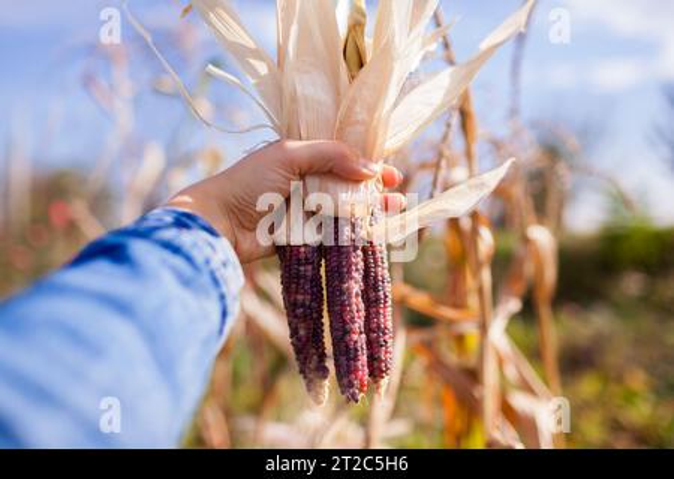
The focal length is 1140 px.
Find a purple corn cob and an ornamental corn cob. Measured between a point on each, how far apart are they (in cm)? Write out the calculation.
Purple corn cob: at (346, 309), depth ≈ 64.0 cm
Ornamental corn cob: at (378, 312), depth ≈ 65.7 cm
Difference in the image plane ≈ 1.8 cm
Depth difference = 65.7 - 64.0 = 1.7 cm
Straight-line distance = √(difference in the image plane² + depth difference²) = √(1.8² + 1.7²) = 2.5 cm
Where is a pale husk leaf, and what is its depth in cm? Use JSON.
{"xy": [441, 207], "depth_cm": 71.0}
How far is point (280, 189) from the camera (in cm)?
69.0
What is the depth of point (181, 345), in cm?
54.0
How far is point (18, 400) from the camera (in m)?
0.465
